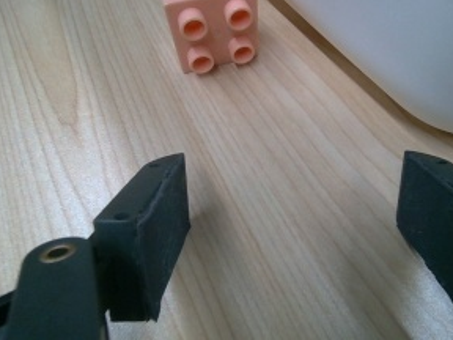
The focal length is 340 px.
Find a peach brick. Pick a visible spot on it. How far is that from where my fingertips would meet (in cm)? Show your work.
Where the fingertips would meet: pixel (292, 171), depth ≈ 11.2 cm
Peach brick: pixel (209, 14), depth ≈ 11.9 cm
Forward = object depth - fingertip depth = 11.9 - 11.2 = 0.7 cm
Right of the fingertips ≈ -2.8 cm
Down from the fingertips ≈ -5.4 cm
Distance = √(forward² + right² + down²) = √(0.7² + (-2.8)² + (-5.4)²) = 6.1 cm
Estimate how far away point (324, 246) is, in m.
0.102
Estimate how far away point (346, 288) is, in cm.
9.6
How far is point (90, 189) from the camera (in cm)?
11.1
